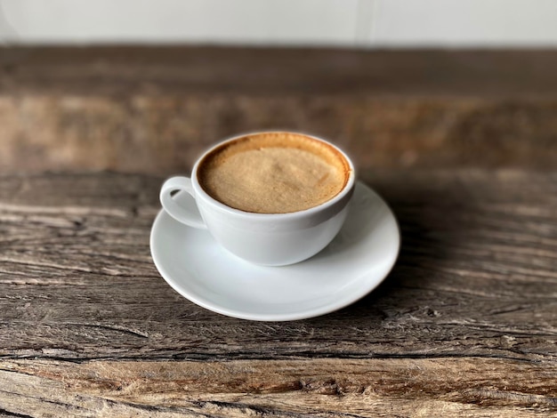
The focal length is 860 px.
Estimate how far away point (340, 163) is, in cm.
54.3
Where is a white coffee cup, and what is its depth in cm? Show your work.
Position in the image: (260, 227)
Opposite edges: (164, 207), (338, 229)
Apparent size = √((338 - 164)² + (229 - 207)²) = 175 px
Physical size ≈ 10.3 cm
Distance from the camera = focal length × physical size / apparent size = 860 × 10.3 / 175 = 50.6 cm
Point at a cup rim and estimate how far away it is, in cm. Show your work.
Position in the image: (273, 216)
Opposite edges: (191, 180), (355, 180)
Apparent size = 355 - 191 = 164 px
Physical size ≈ 9.5 cm
Distance from the camera = focal length × physical size / apparent size = 860 × 9.5 / 164 = 49.8 cm
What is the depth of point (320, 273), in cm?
51.8
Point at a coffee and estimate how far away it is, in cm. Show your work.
Position in the image: (274, 173)
Opposite edges: (197, 175), (349, 172)
Apparent size = √((349 - 197)² + (175 - 172)²) = 152 px
Physical size ≈ 9.5 cm
Distance from the camera = focal length × physical size / apparent size = 860 × 9.5 / 152 = 53.8 cm
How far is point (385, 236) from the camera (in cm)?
53.9
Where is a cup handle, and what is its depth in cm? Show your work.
Position in the image: (184, 205)
Opposite edges: (167, 180), (201, 229)
Apparent size = √((201 - 167)² + (229 - 180)²) = 60 px
Physical size ≈ 3.7 cm
Distance from the camera = focal length × physical size / apparent size = 860 × 3.7 / 60 = 53.0 cm
